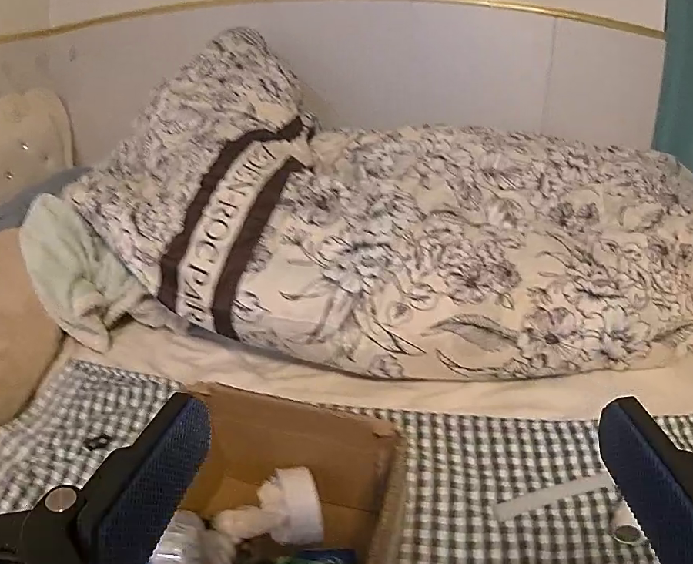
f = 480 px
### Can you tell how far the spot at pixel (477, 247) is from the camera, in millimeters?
687 millimeters

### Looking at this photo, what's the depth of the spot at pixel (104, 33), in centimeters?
133.3 centimeters

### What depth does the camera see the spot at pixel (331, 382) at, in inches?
27.1 inches

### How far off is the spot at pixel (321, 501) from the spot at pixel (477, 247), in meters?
0.420 meters

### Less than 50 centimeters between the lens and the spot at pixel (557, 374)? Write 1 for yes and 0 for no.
0

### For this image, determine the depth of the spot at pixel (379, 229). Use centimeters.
69.0 centimeters

